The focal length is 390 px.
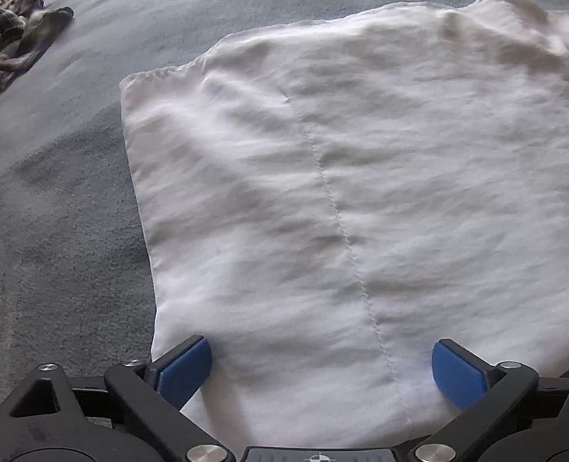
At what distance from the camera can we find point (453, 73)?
0.702 ft

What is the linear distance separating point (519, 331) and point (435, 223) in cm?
6.3

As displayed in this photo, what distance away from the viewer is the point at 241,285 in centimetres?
16.5

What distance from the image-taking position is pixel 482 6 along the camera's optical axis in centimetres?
24.7

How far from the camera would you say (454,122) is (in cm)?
19.6

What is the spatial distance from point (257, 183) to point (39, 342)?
0.151m

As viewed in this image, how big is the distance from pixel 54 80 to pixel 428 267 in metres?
0.380

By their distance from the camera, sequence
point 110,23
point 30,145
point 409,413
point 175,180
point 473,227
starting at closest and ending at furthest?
point 409,413 → point 473,227 → point 175,180 → point 30,145 → point 110,23

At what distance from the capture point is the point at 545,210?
0.165 metres

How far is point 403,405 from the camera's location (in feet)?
0.443

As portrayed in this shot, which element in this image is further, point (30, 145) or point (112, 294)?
point (30, 145)

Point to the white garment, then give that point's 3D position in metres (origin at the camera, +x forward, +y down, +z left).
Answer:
[397, 181], at (0.182, -0.025, -0.055)

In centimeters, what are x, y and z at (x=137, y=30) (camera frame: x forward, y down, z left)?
(33.5, -20.4, 15.3)

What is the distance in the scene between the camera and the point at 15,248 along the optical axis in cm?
21.5

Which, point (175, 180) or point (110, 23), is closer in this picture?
point (175, 180)

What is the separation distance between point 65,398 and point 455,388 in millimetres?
115

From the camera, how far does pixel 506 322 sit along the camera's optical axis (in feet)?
0.465

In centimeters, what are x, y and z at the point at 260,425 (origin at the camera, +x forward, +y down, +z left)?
(13.4, 7.4, 1.1)
